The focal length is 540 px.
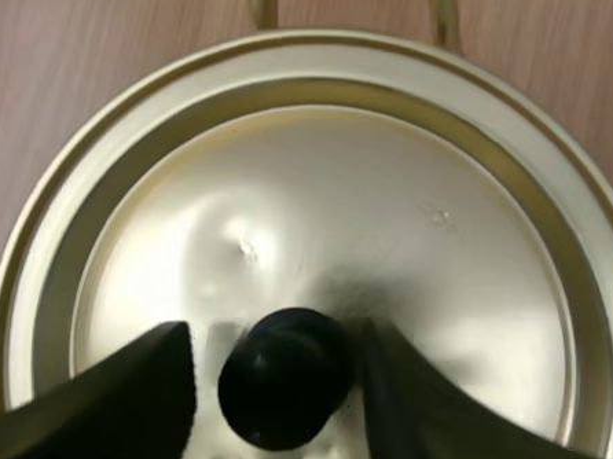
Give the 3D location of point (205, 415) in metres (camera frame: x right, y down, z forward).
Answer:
(-0.025, 0.047, 0.137)

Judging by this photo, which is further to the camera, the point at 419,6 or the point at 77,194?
the point at 419,6

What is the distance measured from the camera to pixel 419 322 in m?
0.13

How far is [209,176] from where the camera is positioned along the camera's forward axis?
0.14m

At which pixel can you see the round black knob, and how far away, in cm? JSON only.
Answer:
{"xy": [282, 375], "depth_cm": 11.7}

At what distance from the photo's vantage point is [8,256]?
150mm

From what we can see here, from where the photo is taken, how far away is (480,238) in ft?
0.43

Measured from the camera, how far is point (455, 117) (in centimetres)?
13.0

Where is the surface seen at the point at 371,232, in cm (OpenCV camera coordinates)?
(1.7, 0.1, 13.7)

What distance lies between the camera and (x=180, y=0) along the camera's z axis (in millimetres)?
225

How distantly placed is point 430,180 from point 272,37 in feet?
0.18

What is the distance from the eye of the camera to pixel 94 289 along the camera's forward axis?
0.16 metres

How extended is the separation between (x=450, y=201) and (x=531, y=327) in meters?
0.04

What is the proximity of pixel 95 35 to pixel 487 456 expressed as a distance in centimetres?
23.4

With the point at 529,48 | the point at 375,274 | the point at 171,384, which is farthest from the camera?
the point at 529,48

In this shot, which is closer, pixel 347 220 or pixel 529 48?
pixel 347 220

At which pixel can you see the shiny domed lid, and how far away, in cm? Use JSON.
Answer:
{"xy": [408, 223], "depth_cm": 13.6}

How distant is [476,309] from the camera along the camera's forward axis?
0.13 m

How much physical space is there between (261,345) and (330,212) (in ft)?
0.13
